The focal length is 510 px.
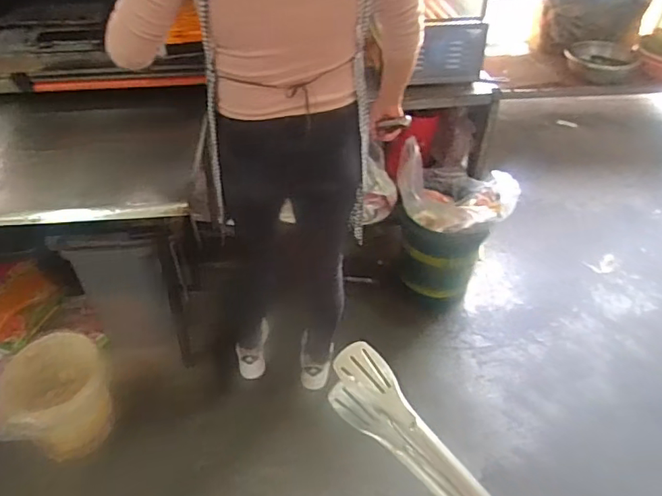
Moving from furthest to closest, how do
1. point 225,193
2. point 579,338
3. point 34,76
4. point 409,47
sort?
1. point 579,338
2. point 34,76
3. point 225,193
4. point 409,47

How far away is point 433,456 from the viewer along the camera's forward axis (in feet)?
1.569

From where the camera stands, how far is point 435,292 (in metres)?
1.898

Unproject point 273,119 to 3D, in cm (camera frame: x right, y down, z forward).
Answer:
(-12.4, -27.5, 106.8)

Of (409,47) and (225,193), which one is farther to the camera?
(225,193)

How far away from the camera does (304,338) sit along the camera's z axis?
1.625 metres

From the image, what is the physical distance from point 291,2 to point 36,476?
4.622ft

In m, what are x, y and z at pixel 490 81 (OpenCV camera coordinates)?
(0.533, -0.566, 1.737)

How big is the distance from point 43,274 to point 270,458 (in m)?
0.994

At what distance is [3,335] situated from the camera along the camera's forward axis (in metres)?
1.676

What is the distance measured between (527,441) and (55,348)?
147.9 centimetres

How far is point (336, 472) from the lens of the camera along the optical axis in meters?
1.471

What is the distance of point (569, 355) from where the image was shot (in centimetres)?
184.2

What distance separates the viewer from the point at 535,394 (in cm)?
170.2

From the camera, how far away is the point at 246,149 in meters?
1.147

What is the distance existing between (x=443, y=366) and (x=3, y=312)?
1521 mm

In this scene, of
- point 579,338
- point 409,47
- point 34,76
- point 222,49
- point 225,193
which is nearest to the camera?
point 222,49

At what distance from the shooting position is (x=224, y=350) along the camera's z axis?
1695 mm

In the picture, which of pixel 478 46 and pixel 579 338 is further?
pixel 579 338

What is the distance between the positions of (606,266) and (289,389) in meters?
1.379

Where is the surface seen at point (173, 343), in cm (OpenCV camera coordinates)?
(-49.8, 29.5, 160.0)

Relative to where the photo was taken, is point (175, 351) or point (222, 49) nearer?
point (222, 49)

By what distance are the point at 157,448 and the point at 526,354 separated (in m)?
1.227
